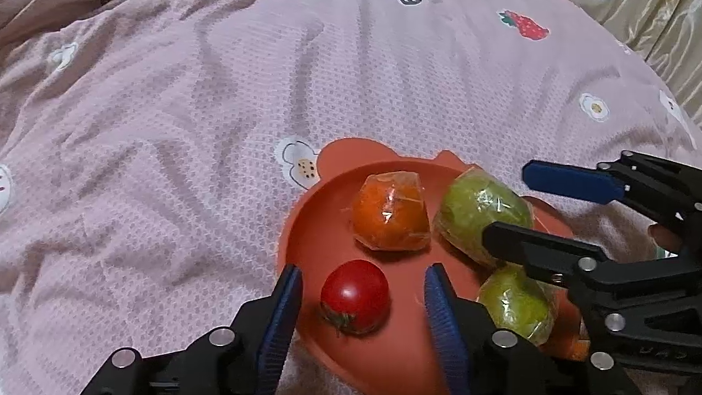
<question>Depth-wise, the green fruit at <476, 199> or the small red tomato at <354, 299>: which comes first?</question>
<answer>Checking the green fruit at <476, 199> against the small red tomato at <354, 299>, the one with less depth is the small red tomato.</answer>
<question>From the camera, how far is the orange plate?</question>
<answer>Looking through the camera, the orange plate is about 0.141 m away.</answer>
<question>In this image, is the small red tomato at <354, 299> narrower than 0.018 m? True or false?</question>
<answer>false</answer>
